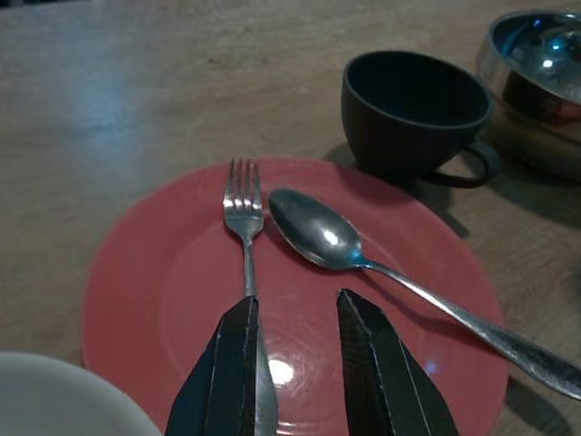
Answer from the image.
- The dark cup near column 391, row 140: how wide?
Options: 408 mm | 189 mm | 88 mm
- 88 mm
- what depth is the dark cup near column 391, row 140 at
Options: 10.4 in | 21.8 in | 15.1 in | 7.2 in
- 10.4 in
